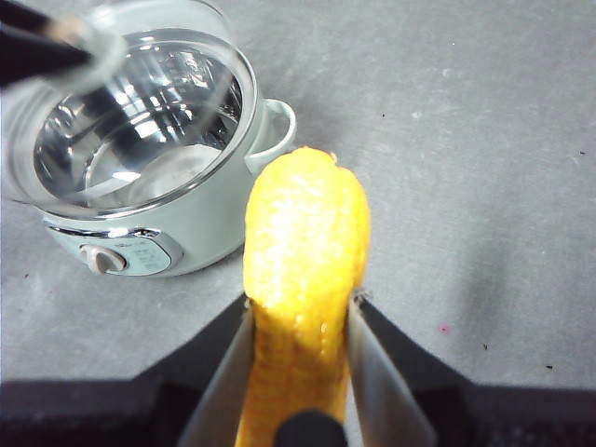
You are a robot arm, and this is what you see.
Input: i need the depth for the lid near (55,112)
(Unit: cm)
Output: 41.5 cm
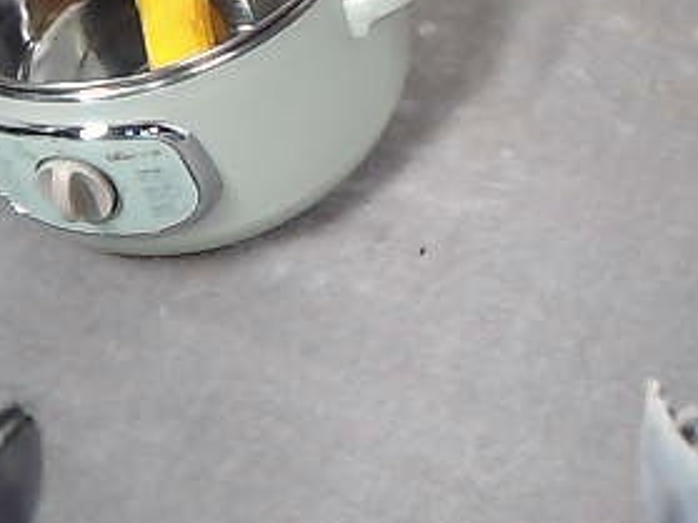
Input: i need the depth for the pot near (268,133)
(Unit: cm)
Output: 52.0 cm
